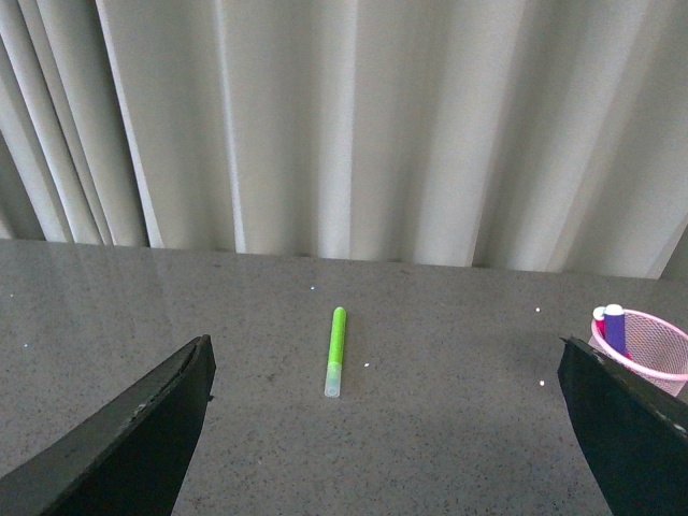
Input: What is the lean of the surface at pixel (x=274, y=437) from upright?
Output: 90 degrees.
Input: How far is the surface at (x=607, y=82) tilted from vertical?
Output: 6 degrees.
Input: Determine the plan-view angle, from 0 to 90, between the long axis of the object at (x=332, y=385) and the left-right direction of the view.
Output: 87 degrees.
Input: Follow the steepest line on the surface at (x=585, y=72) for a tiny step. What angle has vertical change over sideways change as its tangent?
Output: 87 degrees.
